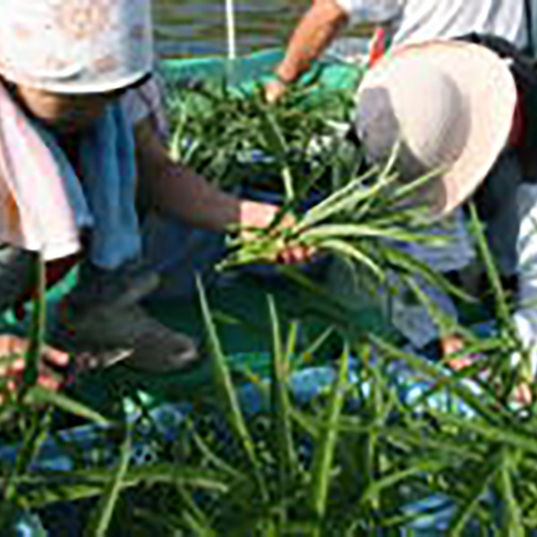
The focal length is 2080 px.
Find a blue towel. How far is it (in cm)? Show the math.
Position in the image: (105, 188)
Opposite edges: (96, 122), (114, 267)
Size in pixels = sqrt((114 - 96)^2 + (267 - 122)^2) = 146 px
Real size ≈ 28.8 cm
Depth = focal length * real size / size in pixels = 2080 * 28.8 / 146 = 410.3 cm
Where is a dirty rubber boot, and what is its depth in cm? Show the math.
Position in the image: (119, 325)
Opposite edges: (67, 296), (194, 362)
Size in pixels = sqrt((194 - 67)^2 + (362 - 296)^2) = 143 px
Real size ≈ 29.8 cm
Depth = focal length * real size / size in pixels = 2080 * 29.8 / 143 = 433.5 cm
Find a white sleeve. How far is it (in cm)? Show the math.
Position in the image: (147, 105)
Opposite edges: (138, 88), (163, 136)
Size in pixels = sqrt((163 - 138)^2 + (136 - 88)^2) = 54 px
Real size ≈ 11.2 cm
Depth = focal length * real size / size in pixels = 2080 * 11.2 / 54 = 431.4 cm
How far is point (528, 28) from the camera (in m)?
5.633
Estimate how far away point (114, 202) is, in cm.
411.5
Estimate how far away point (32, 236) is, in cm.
388.6
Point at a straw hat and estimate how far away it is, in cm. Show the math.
Position in the image: (438, 116)
Opposite edges: (415, 45), (464, 200)
Size in pixels = sqrt((464 - 415)^2 + (200 - 45)^2) = 163 px
Real size ≈ 34.9 cm
Depth = focal length * real size / size in pixels = 2080 * 34.9 / 163 = 445.3 cm
